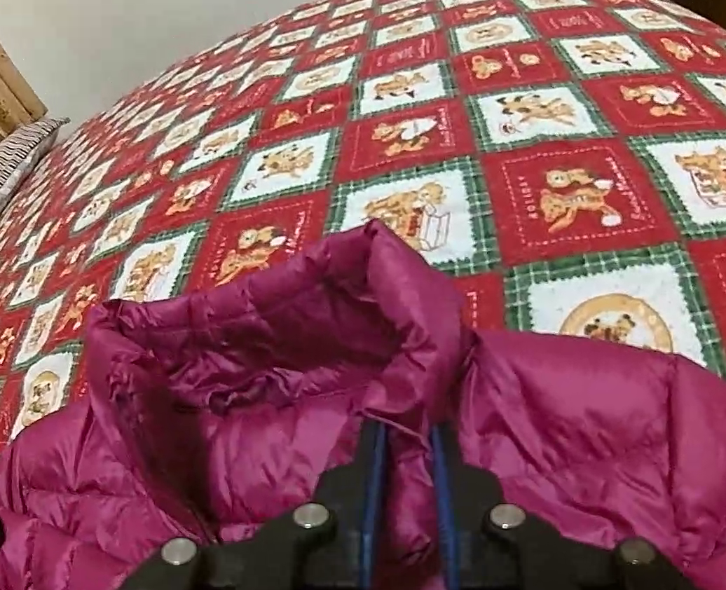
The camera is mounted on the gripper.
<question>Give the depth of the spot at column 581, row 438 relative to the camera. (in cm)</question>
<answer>12.2 centimeters</answer>
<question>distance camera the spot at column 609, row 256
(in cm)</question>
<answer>17.8 centimeters</answer>
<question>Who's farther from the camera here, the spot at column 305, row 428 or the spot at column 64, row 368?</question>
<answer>the spot at column 64, row 368</answer>
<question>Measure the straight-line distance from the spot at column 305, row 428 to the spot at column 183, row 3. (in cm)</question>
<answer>196.2 centimeters</answer>
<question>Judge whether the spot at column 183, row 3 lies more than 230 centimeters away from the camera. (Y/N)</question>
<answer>N</answer>
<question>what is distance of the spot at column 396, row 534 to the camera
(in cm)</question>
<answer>10.1 centimeters</answer>
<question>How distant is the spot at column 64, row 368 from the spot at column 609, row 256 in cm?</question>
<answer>37.1 centimeters</answer>
